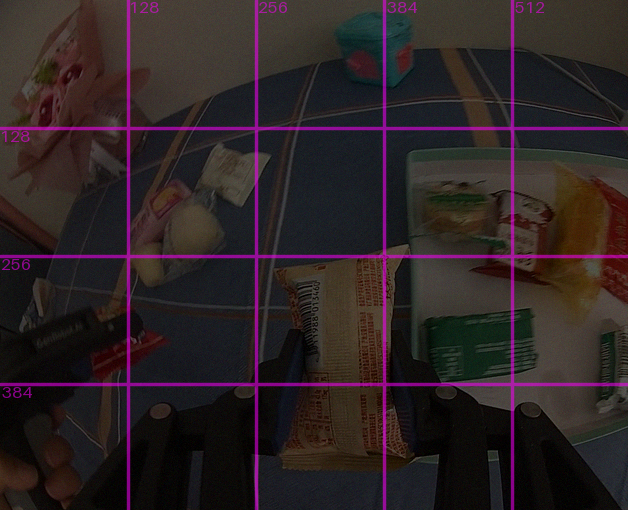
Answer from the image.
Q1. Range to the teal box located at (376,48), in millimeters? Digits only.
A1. 262

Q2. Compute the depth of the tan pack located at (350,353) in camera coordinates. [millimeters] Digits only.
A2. 101

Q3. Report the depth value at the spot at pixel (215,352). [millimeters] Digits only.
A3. 239

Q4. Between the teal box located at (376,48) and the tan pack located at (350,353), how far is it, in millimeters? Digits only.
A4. 321

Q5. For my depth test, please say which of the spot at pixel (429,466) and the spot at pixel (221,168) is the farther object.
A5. spot at pixel (221,168)

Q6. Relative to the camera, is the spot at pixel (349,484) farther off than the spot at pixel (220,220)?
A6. no

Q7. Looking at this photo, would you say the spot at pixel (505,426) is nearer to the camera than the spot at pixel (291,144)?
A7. yes

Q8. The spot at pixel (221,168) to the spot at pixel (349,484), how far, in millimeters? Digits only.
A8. 332

